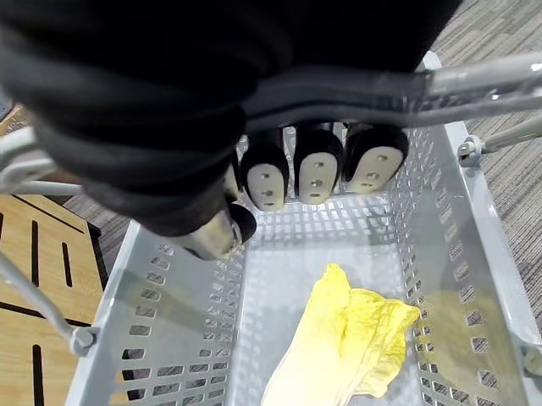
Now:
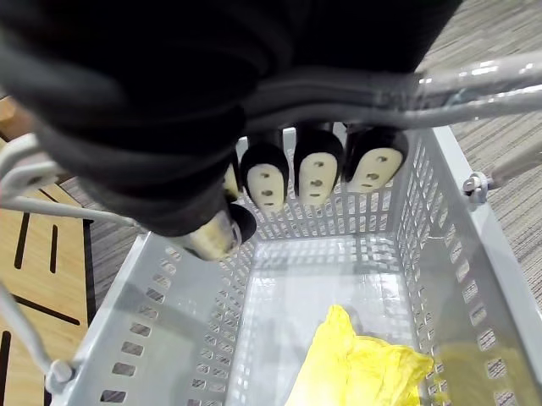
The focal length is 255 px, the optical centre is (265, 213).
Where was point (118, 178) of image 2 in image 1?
on the gripper
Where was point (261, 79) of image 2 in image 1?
on the gripper
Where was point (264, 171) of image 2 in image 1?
on the gripper
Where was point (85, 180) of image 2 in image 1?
on the gripper
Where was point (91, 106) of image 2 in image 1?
on the gripper
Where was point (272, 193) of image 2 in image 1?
on the gripper
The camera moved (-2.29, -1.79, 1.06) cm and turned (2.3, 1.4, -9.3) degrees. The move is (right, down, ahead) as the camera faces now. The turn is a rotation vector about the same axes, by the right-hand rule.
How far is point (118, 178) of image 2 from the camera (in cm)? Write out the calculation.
Same point in image 1: it moves with the camera, so can't triangulate
Depth ≈ 6.0 cm
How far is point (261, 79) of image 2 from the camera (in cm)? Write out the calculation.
Same point in image 1: it moves with the camera, so can't triangulate
Depth ≈ 6.3 cm
